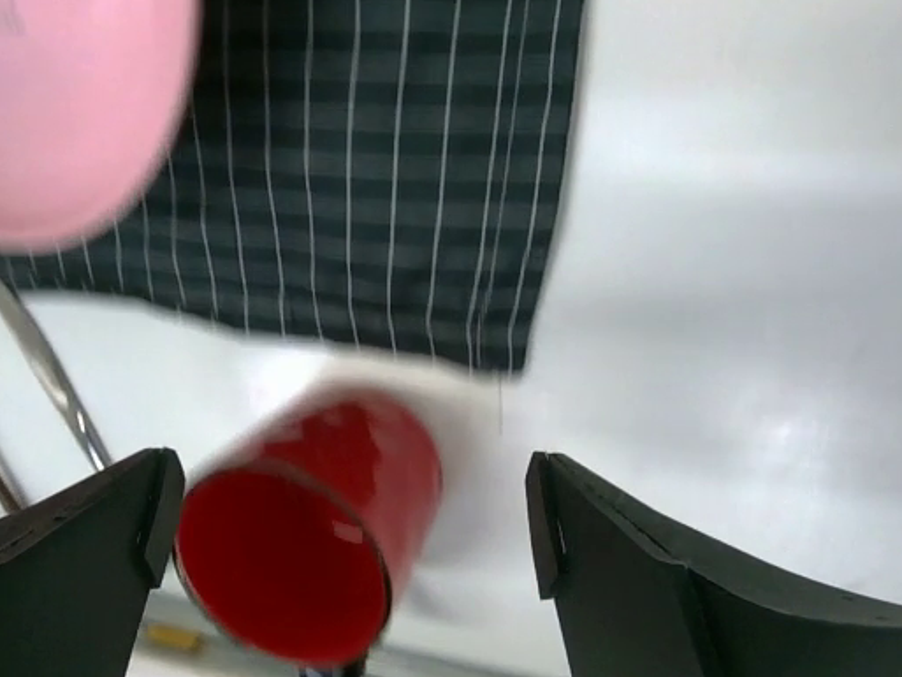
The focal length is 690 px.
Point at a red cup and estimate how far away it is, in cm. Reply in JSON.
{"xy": [301, 533], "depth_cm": 30.4}
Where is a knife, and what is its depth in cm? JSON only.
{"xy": [36, 347], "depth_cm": 35.9}
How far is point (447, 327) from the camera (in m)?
0.274
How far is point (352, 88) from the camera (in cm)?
24.5
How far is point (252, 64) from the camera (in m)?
0.254
